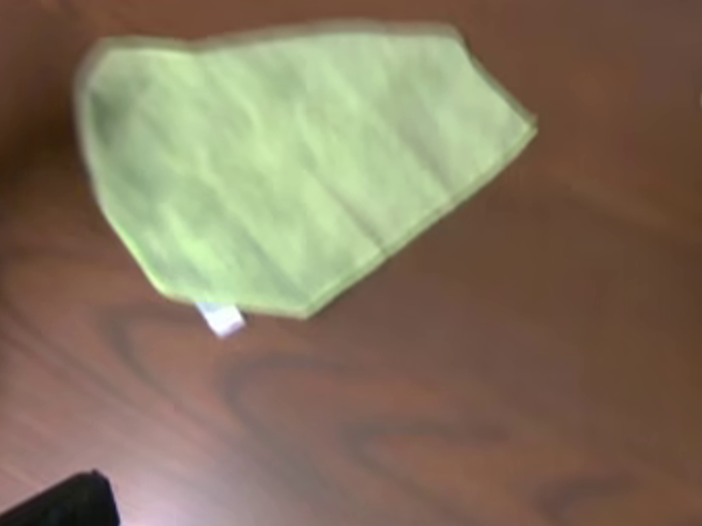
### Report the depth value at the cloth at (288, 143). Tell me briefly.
The estimated depth of the cloth at (288, 143) from the camera is 51.9 centimeters.

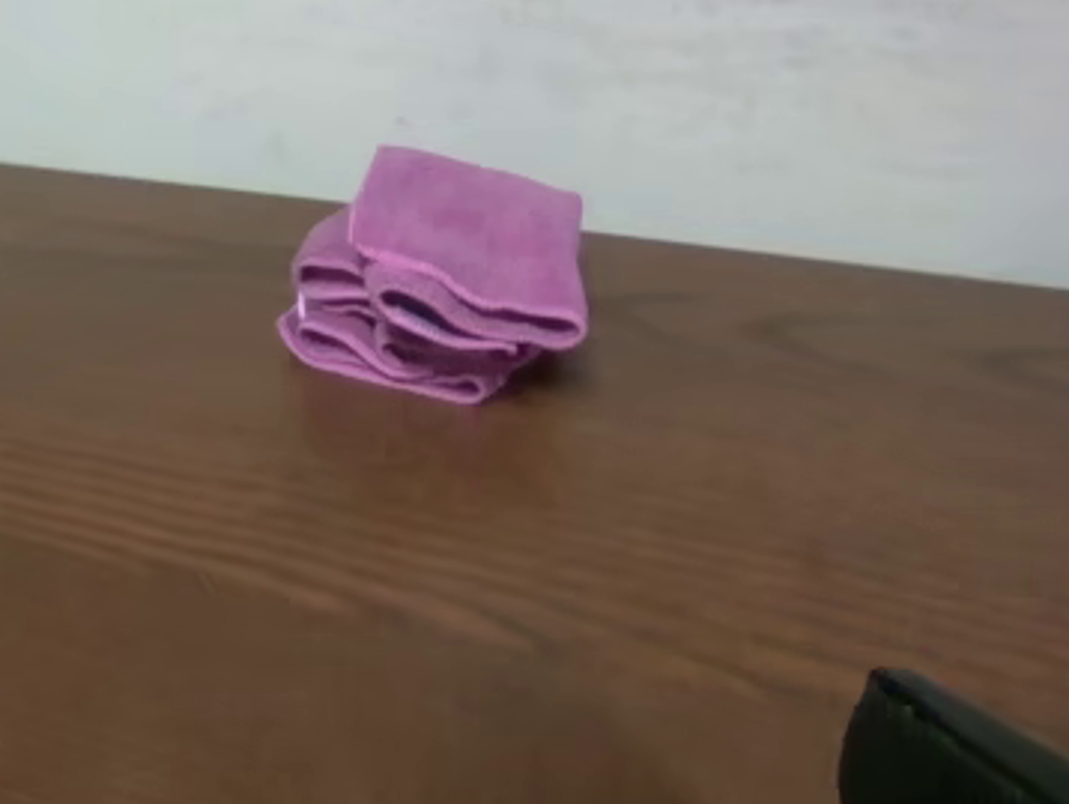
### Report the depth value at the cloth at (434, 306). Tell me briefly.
The estimated depth of the cloth at (434, 306) from the camera is 41.1 centimeters.

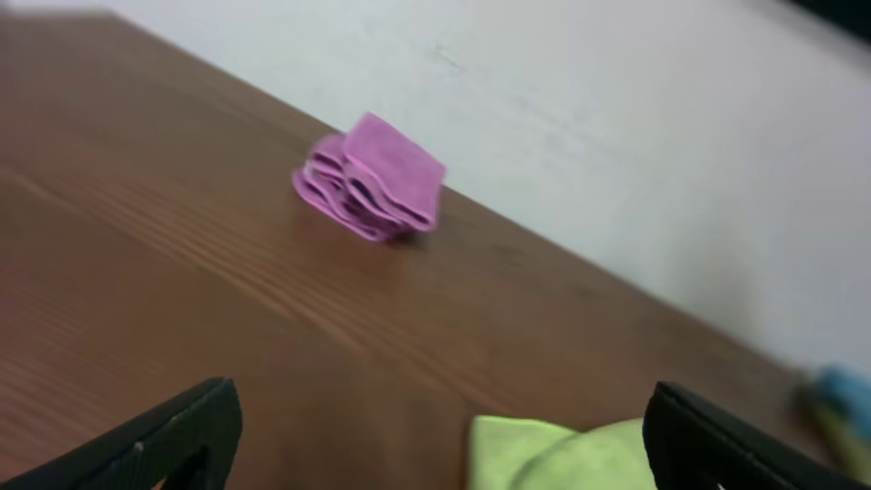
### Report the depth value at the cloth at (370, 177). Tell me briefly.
The estimated depth of the cloth at (370, 177) from the camera is 40.0 centimeters.

